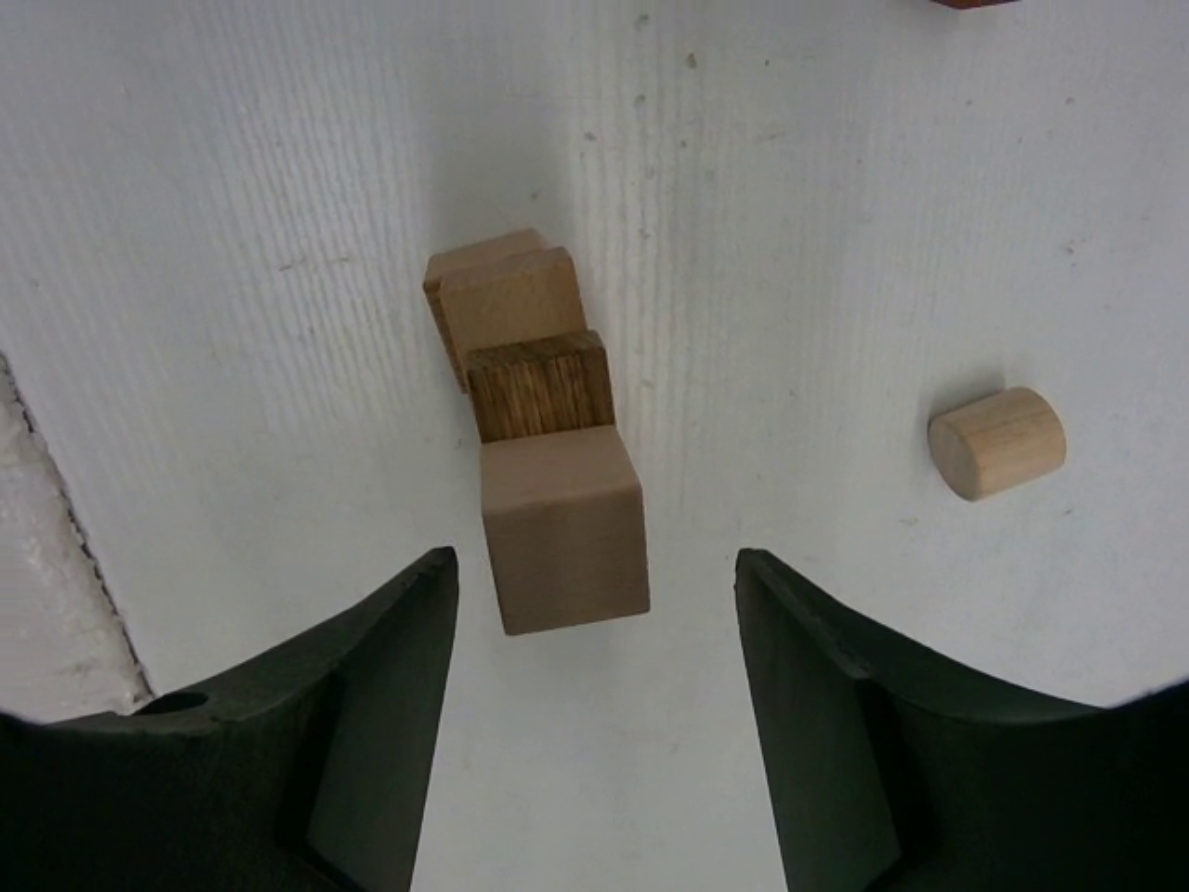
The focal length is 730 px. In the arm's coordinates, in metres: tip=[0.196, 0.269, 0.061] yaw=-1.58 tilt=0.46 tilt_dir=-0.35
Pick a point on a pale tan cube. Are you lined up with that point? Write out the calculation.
Pale tan cube: at (563, 526)
Going straight down, the gripper lands at: (602, 545)
Gap right in the picture ≈ -0.009 m
Gap up in the picture ≈ 0.011 m
Picture right, in the arm's axes = (cos(yaw), sin(yaw)) = (cos(-1.58), sin(-1.58)) = (-0.009, -1.000)
Picture up, in the arm's axes = (-sin(yaw), cos(yaw)) = (1.000, -0.009)
Move = gap right * picture right + gap up * picture up = -0.009 * (-0.009, -1.000) + 0.011 * (1.000, -0.009) = (0.011, 0.009) m
New position = tip + move = (0.196, 0.269) + (0.011, 0.009) = (0.207, 0.278) m
Distance to move = sqrt(0.011^2 + 0.009^2) = 0.014 m
Lined up (within 0.02 m)? 0.014 < 0.02, so yes
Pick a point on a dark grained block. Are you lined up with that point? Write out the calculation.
Dark grained block: at (539, 385)
Going straight down, the gripper lands at: (602, 545)
Gap right in the picture ≈ -0.010 m
Gap up in the picture ≈ 0.028 m
Picture right, in the arm's axes = (cos(yaw), sin(yaw)) = (cos(-1.58), sin(-1.58)) = (-0.009, -1.000)
Picture up, in the arm's axes = (-sin(yaw), cos(yaw)) = (1.000, -0.009)
Move = gap right * picture right + gap up * picture up = -0.010 * (-0.009, -1.000) + 0.028 * (1.000, -0.009) = (0.028, 0.010) m
New position = tip + move = (0.196, 0.269) + (0.028, 0.010) = (0.224, 0.279) m
Distance to move = sqrt(0.028^2 + 0.010^2) = 0.030 m
Lined up (within 0.02 m)? 0.030 >= 0.02, so no
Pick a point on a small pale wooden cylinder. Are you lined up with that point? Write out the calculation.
Small pale wooden cylinder: at (996, 441)
Going straight down, the gripper lands at: (602, 545)
Gap right in the picture ≈ 0.130 m
Gap up in the picture ≈ -0.011 m (measured in the arm's xy plane; from this camera angle, the point appears above the landing spot)
Picture right, in the arm's axes = (cos(yaw), sin(yaw)) = (cos(-1.58), sin(-1.58)) = (-0.009, -1.000)
Picture up, in the arm's axes = (-sin(yaw), cos(yaw)) = (1.000, -0.009)
Move = gap right * picture right + gap up * picture up = 0.130 * (-0.009, -1.000) + (-0.011) * (1.000, -0.009) = (-0.012, -0.130) m
New position = tip + move = (0.196, 0.269) + (-0.012, -0.130) = (0.184, 0.139) m
Distance to move = sqrt((-0.012)^2 + (-0.130)^2) = 0.131 m
Lined up (within 0.02 m)? 0.131 >= 0.02, so no
